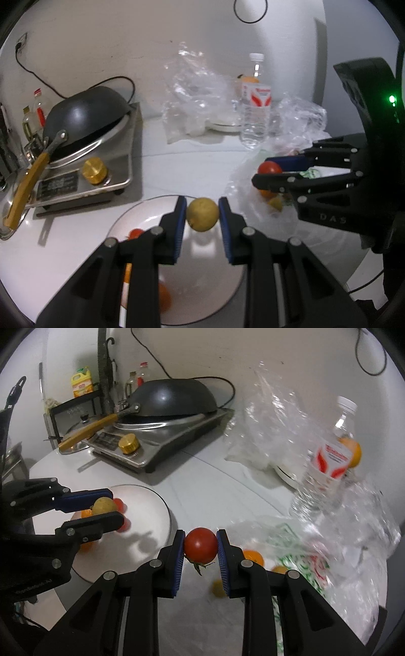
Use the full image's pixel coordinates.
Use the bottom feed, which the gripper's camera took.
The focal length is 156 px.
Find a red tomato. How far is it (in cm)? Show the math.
Pixel: (200, 545)
Edge pixels: (189, 562), (212, 531)
Size in the image = sqrt((212 - 189)**2 + (562 - 531)**2) = 39 px
Real size ~ 2.8 cm
Distance from the camera = focal length * real size / size in the image = 156 * 2.8 / 39 = 11.2 cm
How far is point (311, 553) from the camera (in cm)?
15.8
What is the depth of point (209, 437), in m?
0.483
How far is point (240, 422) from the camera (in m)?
0.300
